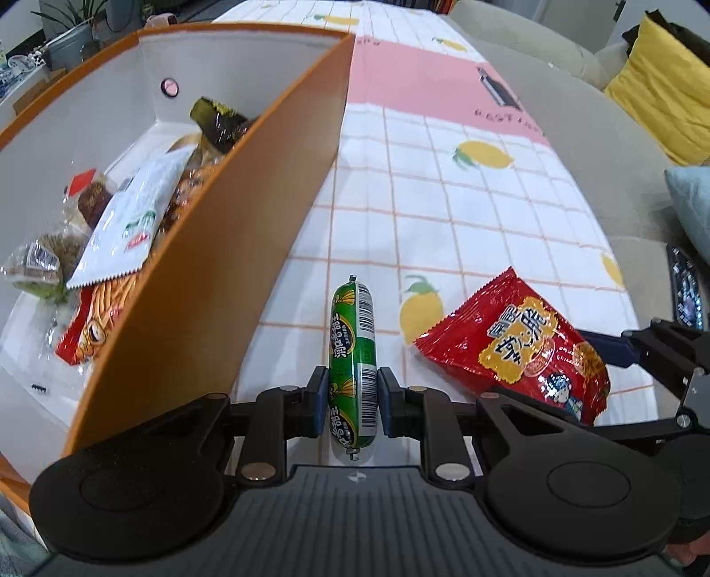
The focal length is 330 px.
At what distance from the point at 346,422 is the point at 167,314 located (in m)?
0.08

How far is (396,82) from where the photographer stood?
1.212 ft

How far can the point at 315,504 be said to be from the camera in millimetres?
52

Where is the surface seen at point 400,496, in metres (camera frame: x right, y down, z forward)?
(0.008, 0.038, 0.054)

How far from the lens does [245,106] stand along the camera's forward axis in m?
0.25

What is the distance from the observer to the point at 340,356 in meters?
0.14

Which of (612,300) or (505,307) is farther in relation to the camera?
(612,300)

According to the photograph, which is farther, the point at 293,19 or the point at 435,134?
the point at 293,19

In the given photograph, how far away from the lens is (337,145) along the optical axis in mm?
259

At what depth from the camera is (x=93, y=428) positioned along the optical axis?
55 mm

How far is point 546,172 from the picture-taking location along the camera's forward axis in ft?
1.04

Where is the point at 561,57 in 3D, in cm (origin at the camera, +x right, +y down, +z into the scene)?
(65.2, -76.2, 69.5)

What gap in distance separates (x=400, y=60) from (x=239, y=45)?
0.33 m

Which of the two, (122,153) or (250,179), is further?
(122,153)

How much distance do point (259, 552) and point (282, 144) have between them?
0.14 metres

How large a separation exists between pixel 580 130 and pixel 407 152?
0.41 meters

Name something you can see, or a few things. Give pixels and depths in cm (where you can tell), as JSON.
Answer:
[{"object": "lemon-print tablecloth", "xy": [444, 199], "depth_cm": 26.4}, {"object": "green sausage stick", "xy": [353, 323], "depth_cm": 15.0}, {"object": "orange box", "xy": [212, 249], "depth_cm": 10.3}, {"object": "yellow cushion", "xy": [657, 88]}, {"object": "white packet", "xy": [128, 222], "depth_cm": 16.2}]

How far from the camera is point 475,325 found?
17.6cm
